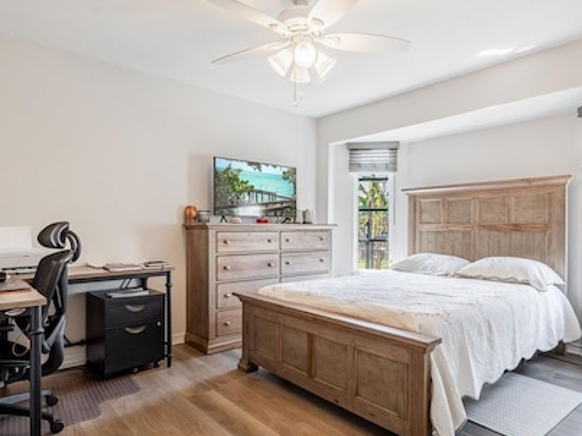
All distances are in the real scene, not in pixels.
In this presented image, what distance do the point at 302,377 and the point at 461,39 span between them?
2833mm

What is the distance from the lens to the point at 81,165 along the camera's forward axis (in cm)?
364

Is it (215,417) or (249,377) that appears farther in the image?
(249,377)

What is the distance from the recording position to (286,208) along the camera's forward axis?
4.93 metres

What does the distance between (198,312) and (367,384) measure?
87.5 inches

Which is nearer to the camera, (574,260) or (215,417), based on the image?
(215,417)

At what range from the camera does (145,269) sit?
3.49 meters

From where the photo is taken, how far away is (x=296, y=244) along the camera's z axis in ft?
14.9

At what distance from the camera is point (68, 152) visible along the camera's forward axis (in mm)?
3587

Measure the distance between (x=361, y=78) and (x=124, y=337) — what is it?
10.5 ft

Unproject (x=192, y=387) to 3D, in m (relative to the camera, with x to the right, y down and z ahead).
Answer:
(-0.73, 1.29, 3.02)

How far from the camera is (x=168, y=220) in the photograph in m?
4.16

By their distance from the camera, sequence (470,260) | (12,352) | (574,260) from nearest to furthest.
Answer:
1. (12,352)
2. (574,260)
3. (470,260)

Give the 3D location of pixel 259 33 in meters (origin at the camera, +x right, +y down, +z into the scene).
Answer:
(-0.23, -1.40, 3.08)

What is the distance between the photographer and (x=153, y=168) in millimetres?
4064

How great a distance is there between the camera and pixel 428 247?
4.70 metres

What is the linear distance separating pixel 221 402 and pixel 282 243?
6.57ft

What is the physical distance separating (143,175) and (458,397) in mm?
3356

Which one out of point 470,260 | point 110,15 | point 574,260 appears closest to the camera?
point 110,15

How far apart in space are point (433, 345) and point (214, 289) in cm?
244

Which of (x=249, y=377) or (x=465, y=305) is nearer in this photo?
(x=465, y=305)

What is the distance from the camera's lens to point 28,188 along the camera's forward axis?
3.40 meters

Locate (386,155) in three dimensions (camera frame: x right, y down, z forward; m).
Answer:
(1.28, -0.83, 5.15)
